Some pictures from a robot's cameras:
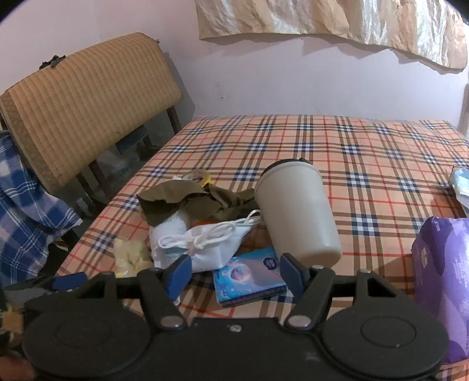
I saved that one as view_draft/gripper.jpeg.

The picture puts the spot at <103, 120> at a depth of 68.0 centimeters.
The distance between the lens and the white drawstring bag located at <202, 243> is 20.6 centimeters.
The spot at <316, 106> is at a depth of 93.1 centimeters.
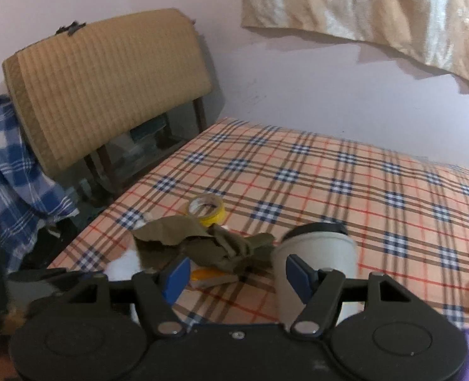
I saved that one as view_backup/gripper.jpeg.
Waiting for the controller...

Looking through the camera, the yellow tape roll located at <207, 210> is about 36.4 centimeters away.
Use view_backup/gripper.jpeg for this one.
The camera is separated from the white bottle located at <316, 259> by 18.3 centimeters.
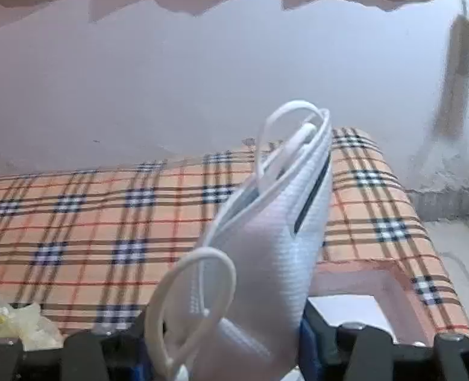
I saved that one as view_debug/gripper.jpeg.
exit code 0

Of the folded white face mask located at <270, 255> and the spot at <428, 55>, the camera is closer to the folded white face mask located at <270, 255>.
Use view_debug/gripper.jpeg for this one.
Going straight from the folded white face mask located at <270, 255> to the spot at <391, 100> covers 104.3 centimeters.
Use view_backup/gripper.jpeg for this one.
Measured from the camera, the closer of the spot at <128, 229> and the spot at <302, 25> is the spot at <128, 229>.
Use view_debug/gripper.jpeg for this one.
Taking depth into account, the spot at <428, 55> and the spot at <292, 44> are 33.6 centimeters apart.
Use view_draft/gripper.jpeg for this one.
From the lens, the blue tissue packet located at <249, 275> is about 22.0 centimeters away.
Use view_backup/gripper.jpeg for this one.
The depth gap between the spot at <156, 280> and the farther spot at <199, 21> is 85.2 centimeters.
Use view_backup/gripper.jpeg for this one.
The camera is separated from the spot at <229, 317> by 23.0 centimeters.
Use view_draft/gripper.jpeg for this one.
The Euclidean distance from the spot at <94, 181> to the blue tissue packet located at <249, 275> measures 127.5 centimeters.
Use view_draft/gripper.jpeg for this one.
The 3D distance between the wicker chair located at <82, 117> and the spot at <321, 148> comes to 78.9 centimeters.
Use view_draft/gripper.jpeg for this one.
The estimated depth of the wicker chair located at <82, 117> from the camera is 60.7 centimeters.
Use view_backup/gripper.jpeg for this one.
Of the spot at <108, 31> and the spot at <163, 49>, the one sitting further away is the spot at <163, 49>.
